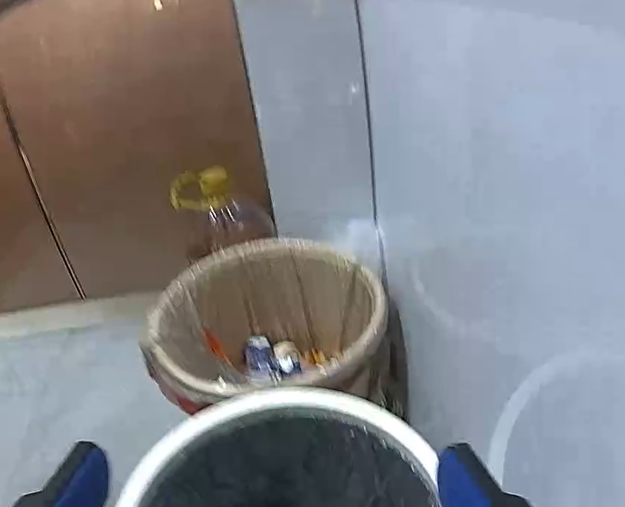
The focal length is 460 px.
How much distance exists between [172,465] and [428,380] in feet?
0.803

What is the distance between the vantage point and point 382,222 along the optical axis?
59.1cm

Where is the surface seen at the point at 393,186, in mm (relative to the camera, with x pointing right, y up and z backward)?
(87, 74, -488)

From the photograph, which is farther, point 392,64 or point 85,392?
point 85,392

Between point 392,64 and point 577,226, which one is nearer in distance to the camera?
point 577,226

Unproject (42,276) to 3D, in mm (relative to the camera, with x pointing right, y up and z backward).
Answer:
(-581, -32, -869)

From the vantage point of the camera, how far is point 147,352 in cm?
47.8

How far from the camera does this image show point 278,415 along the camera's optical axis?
1.130 feet

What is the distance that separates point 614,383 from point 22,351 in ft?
3.746

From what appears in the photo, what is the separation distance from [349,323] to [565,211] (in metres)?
0.482

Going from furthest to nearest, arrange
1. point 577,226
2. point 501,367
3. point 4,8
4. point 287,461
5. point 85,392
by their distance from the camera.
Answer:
point 85,392
point 4,8
point 287,461
point 501,367
point 577,226

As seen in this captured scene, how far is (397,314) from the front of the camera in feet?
1.815

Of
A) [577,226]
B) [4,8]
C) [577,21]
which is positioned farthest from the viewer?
[4,8]

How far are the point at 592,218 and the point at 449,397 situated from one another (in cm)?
25.2

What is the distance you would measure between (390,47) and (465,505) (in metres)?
0.383

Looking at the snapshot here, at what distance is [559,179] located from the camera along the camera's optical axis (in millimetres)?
150

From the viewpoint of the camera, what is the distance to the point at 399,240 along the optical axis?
1.620 ft

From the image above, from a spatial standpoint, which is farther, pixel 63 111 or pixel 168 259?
pixel 168 259

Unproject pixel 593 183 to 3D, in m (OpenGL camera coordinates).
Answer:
(0.091, 0.026, -0.128)

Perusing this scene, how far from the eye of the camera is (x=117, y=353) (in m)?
0.889

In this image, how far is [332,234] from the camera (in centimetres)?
66.1

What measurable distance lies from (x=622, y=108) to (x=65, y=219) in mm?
902

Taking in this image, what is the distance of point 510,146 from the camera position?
0.617 feet
